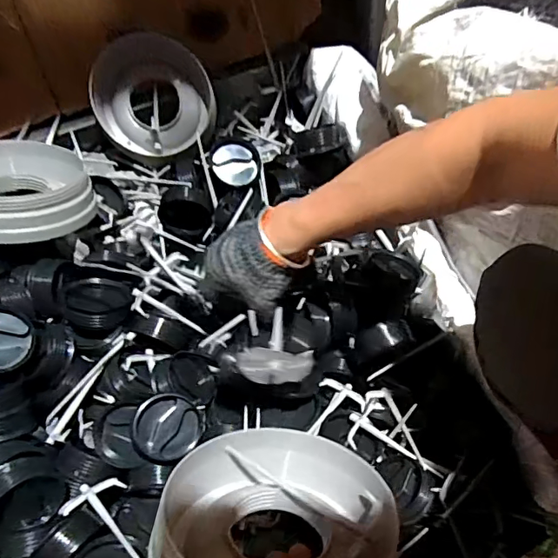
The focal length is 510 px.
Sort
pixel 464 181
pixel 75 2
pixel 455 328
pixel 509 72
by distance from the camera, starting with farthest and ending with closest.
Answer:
pixel 75 2, pixel 455 328, pixel 509 72, pixel 464 181

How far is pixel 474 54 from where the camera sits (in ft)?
1.668

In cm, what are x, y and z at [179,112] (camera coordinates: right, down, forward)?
(-13.6, -23.2, 82.2)

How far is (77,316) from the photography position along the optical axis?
1.942ft

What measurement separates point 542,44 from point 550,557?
469 mm

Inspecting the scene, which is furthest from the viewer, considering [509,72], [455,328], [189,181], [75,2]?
[75,2]

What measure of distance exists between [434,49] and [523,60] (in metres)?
0.125

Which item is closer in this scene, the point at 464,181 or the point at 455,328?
the point at 464,181

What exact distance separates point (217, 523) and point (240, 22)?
73.9 centimetres

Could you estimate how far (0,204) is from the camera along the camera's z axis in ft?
1.981

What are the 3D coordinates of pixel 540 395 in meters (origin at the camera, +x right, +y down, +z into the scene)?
(0.263, 0.117, 0.472)

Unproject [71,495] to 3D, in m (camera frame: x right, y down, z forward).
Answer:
(-0.206, 0.222, 0.517)

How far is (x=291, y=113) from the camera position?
0.832 m

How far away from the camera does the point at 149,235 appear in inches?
27.84

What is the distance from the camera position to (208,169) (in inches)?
30.43

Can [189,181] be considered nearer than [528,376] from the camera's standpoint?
No

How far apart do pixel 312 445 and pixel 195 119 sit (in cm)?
58.4

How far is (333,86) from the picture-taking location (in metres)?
0.780

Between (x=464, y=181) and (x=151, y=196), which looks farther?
(x=151, y=196)

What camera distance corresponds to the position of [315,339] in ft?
1.861

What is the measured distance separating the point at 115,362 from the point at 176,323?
80 mm

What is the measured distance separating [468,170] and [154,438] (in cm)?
38.0

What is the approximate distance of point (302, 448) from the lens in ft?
1.275
